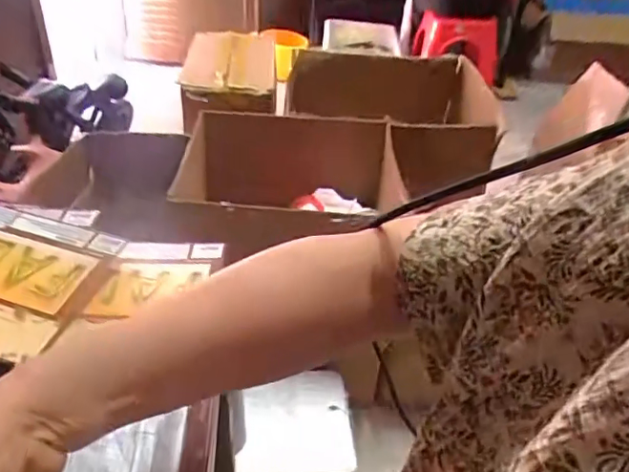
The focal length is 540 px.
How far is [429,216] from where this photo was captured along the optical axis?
13.07 inches

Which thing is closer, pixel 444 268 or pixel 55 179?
pixel 444 268

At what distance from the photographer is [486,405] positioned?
0.296 meters

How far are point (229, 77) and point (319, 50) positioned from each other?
17.59 inches

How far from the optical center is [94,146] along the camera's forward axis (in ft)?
4.278

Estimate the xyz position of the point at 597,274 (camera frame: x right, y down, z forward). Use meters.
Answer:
(0.127, 0.017, 0.246)

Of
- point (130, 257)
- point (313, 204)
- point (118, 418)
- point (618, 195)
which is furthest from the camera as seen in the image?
point (313, 204)

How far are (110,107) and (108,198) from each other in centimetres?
46.9

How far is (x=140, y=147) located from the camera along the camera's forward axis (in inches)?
52.78

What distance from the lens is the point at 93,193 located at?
146.1 cm

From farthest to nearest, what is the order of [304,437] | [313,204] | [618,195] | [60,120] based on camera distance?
[60,120] → [313,204] → [304,437] → [618,195]

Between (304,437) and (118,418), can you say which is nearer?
(118,418)

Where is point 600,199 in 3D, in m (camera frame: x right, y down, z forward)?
(0.130, -0.017, 0.250)

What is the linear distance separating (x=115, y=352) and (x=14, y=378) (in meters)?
0.050

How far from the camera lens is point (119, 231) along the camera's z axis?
1.591m

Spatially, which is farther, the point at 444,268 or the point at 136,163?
the point at 136,163

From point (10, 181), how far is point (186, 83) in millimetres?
526

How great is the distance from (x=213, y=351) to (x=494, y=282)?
0.523ft

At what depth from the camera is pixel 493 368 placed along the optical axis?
0.935 ft

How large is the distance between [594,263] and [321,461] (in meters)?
0.874

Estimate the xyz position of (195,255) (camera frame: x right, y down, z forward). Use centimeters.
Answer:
(-12.7, 2.1, 56.6)

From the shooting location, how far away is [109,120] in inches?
70.61

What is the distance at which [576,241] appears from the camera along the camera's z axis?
255 millimetres
